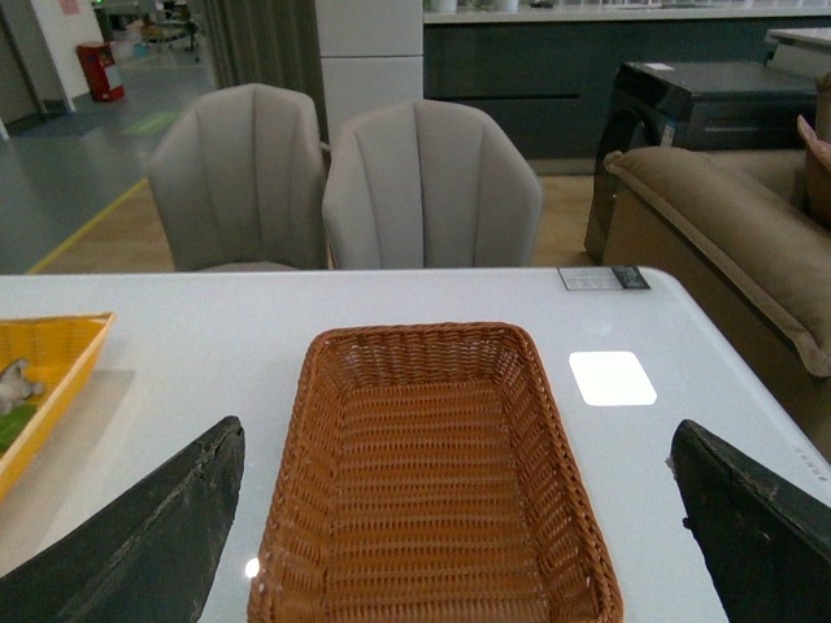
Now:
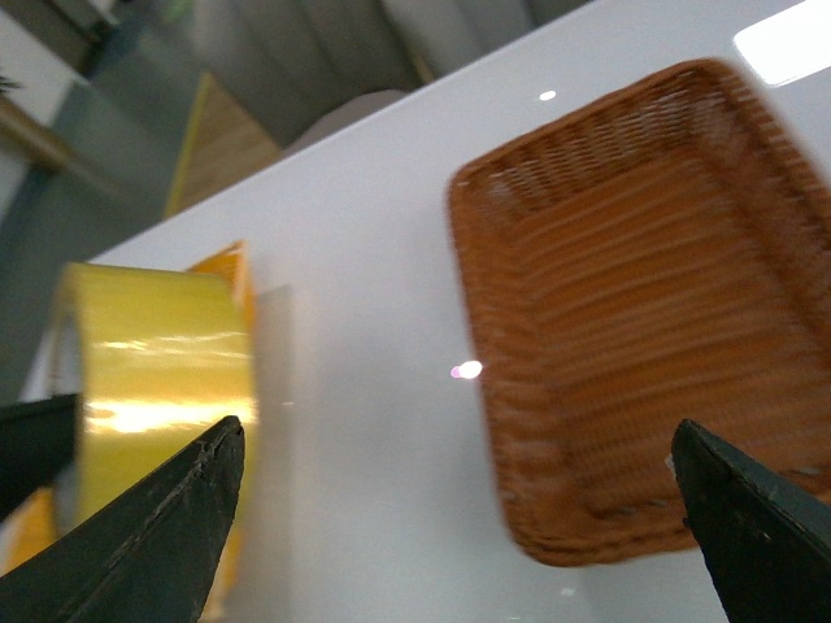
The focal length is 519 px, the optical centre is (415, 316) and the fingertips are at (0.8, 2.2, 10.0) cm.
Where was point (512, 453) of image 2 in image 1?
[279, 556]
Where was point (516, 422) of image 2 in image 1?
[292, 533]
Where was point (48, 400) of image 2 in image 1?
out of view
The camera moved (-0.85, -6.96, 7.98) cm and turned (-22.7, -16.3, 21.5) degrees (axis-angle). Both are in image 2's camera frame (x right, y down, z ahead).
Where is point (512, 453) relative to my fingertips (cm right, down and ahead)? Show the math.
Match in image 1: (279, 556)
Lens distortion: small
With the camera's turn undone = (279, 556) rotated by (22.7, 16.3, -21.5) degrees = (484, 339)
Shift in y = 339 - 453 = -114 px
Pixels from centre = 339 - 316 = 23 px
Depth = (focal length * move down - pixels from centre * move ahead) / shift = (519 * (-6.96) - 23 * 7.98) / (-114) = (-3612.24 - 183.54) / (-114) = -3795.78 / (-114) = 33.3 cm
Right of the camera = (x - centre x) * depth / focal length = (512 - 415) * 33.3 / 519 = 6.2 cm
Down from the camera = (y - centre y) * depth / focal length = (453 - 316) * 33.3 / 519 = 8.8 cm
Offset = (right, down, depth) - fingertips = (6.2, 8.8, 33.3) - (0.8, 2.2, 10.0) = (5.4, 6.6, 23.3) cm
Would the fingertips close on that exact spot? no
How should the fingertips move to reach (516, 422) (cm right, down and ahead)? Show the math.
Match in image 1: (292, 533)
Lens distortion: small
With the camera's turn undone = (292, 533) rotated by (22.7, 16.3, -21.5) degrees = (487, 318)
Shift in y = 318 - 422 = -104 px
Pixels from centre = 318 - 316 = 2 px
Depth = (focal length * move down - pixels from centre * move ahead) / shift = (519 * (-6.96) - 2 * 7.98) / (-104) = (-3612.24 - 15.96) / (-104) = -3628.2 / (-104) = 34.9 cm
Right of the camera = (x - centre x) * depth / focal length = (516 - 415) * 34.9 / 519 = 6.8 cm
Down from the camera = (y - centre y) * depth / focal length = (422 - 316) * 34.9 / 519 = 7.1 cm
Offset = (right, down, depth) - fingertips = (6.8, 7.1, 34.9) - (0.8, 2.2, 10.0) = (6.0, 4.9, 24.9) cm
Would the fingertips close on that exact spot? no
